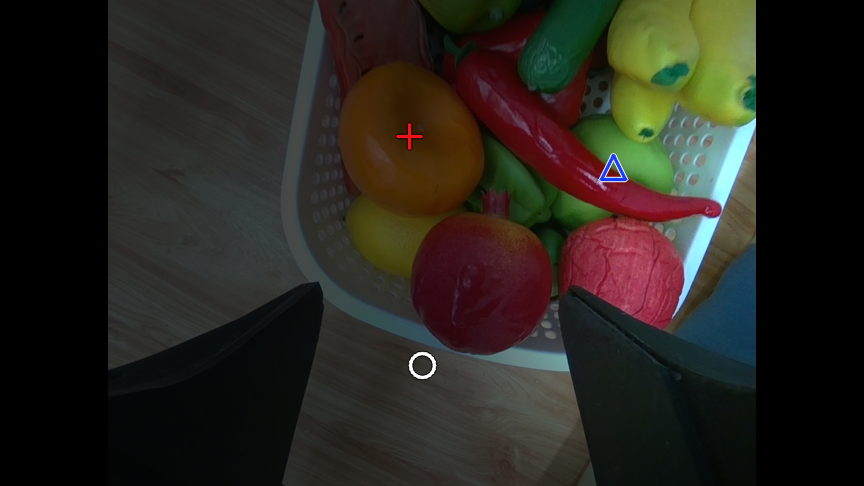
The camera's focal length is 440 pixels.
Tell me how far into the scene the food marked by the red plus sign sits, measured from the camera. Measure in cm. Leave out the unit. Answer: 22
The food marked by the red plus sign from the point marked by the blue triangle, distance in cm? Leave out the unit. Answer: 11
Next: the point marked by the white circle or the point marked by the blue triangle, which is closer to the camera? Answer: point marked by the blue triangle
